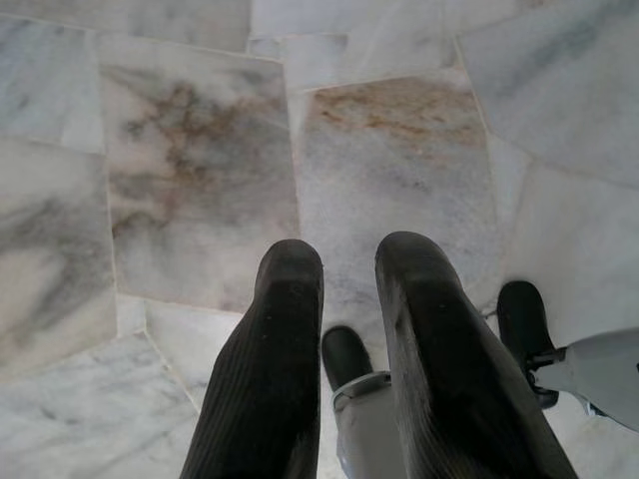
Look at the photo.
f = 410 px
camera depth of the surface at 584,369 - 16.5 inches.
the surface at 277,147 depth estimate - 25.7 inches.
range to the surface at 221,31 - 26.3 inches.
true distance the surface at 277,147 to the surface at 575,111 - 19.1 inches.
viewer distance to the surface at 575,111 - 25.5 inches.
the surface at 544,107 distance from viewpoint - 25.5 inches.
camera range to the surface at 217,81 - 26.1 inches.
